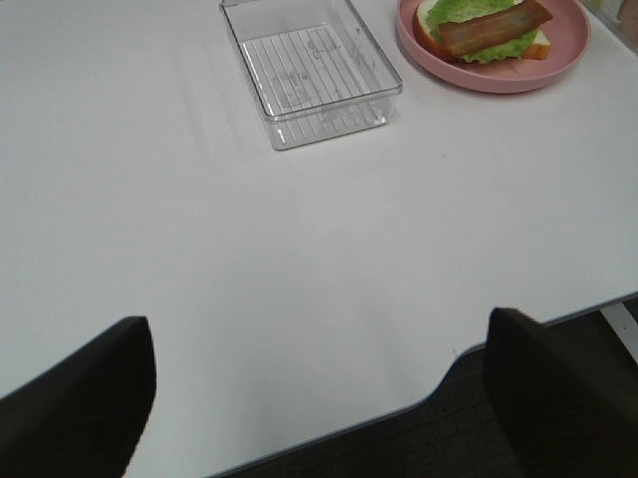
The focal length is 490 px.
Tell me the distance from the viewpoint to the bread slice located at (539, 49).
53.1 centimeters
